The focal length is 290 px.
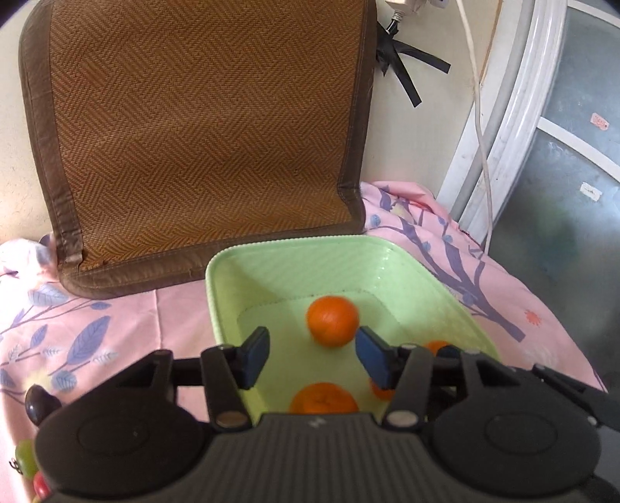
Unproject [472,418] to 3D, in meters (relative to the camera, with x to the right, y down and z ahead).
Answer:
(0.037, 0.036, 0.054)

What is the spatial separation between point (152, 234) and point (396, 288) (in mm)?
250

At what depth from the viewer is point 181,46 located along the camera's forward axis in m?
0.18

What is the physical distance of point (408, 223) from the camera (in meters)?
0.39

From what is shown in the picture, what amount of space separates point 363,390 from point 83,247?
30.6 cm

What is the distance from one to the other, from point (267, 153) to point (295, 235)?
0.319 ft

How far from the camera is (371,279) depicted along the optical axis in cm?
26.9

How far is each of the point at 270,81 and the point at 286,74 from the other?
19 mm

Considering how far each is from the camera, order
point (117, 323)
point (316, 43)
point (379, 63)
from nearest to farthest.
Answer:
point (117, 323)
point (316, 43)
point (379, 63)

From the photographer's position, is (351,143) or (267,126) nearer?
(267,126)

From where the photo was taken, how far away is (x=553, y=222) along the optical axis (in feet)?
1.21

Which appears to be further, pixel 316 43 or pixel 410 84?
pixel 410 84

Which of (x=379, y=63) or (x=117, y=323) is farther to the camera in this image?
(x=379, y=63)

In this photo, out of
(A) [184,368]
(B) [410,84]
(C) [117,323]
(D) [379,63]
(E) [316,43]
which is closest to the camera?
(A) [184,368]

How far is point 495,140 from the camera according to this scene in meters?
0.43

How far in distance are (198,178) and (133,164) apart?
7.3cm

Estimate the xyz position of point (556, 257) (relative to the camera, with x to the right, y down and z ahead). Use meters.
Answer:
(0.420, -0.014, 0.377)

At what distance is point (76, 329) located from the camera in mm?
169

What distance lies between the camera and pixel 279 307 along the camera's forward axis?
240mm

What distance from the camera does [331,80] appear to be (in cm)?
27.1

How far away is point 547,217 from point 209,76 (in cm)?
53.4

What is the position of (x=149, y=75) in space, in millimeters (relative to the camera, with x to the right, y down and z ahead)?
(-151, -172, 184)

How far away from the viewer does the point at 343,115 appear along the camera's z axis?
307 millimetres
